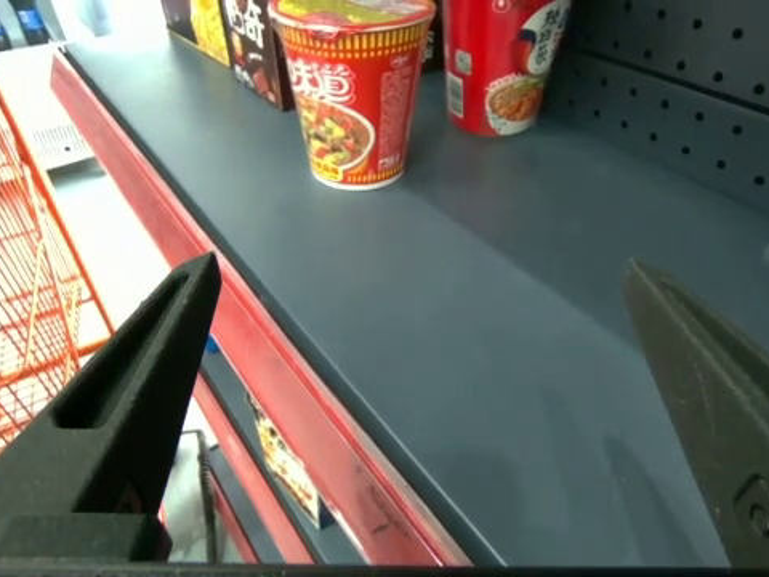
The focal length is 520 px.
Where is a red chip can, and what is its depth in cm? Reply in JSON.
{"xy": [502, 32], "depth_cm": 36.8}
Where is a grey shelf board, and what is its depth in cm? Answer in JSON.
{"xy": [433, 281], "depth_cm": 30.7}
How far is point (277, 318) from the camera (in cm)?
29.4
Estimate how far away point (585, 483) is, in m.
0.225
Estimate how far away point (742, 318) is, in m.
0.285
